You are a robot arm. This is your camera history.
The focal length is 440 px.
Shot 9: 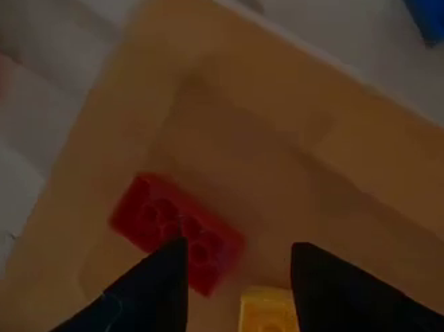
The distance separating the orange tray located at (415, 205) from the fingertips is 136 mm.
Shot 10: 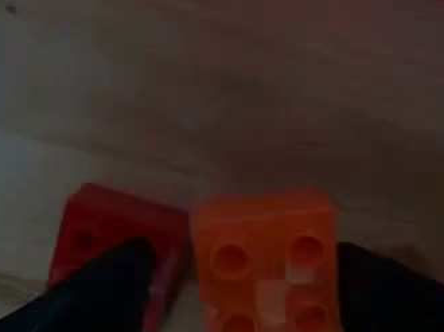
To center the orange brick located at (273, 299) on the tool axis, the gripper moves 5 mm right and 2 mm down.
